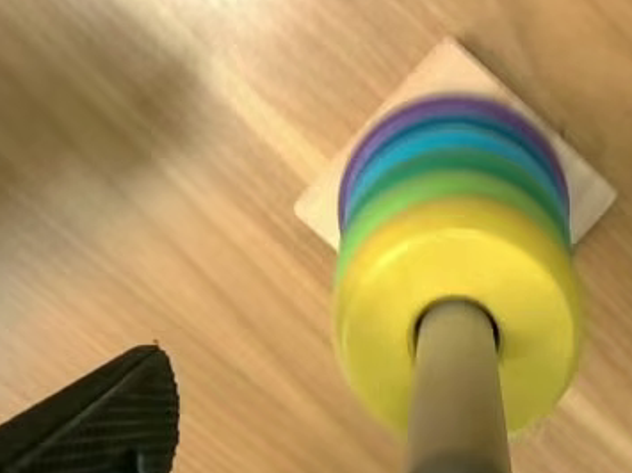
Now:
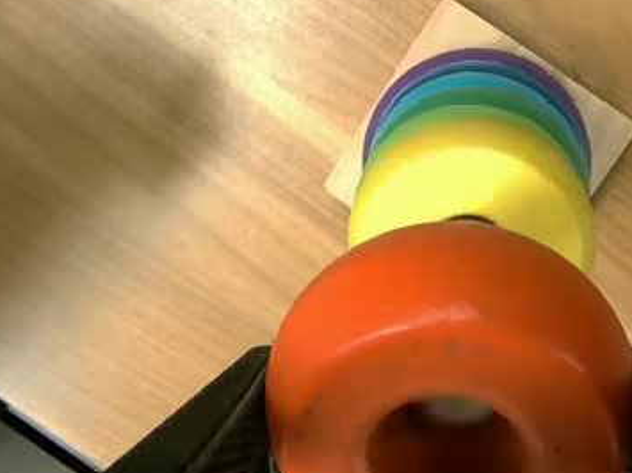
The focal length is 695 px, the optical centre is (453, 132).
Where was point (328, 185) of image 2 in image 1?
[298, 208]
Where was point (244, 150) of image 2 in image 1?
[214, 157]
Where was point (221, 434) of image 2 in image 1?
on the gripper
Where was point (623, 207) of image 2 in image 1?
[591, 269]
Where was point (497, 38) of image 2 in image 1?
[494, 88]
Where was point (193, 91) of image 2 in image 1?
[170, 90]
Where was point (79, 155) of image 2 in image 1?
[38, 138]
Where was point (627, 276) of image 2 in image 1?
[583, 338]
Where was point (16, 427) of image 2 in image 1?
out of view
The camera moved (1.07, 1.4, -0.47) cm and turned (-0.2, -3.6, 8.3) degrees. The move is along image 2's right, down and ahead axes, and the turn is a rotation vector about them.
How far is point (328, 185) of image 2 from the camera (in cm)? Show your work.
In image 1: (298, 208)
Lens distortion: small
Corrected for the turn = (298, 208) rotated by (0.2, 3.6, -8.3) degrees = (355, 223)
Shift in y = 223 − 185 = 38 px
Pixels from centre = 223 − 132 = 91 px
Depth = (focal length × move down − pixels from centre × move ahead) ÷ shift = (695 × 1.4 − 91 × (-0.47)) ÷ 38 = (973 − (-42.77)) ÷ 38 = 1015.77 ÷ 38 = 26.7 cm
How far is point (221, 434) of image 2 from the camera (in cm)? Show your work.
In image 1: it moves with the camera, so can't triangulate
Depth by eye ≈ 6.9 cm
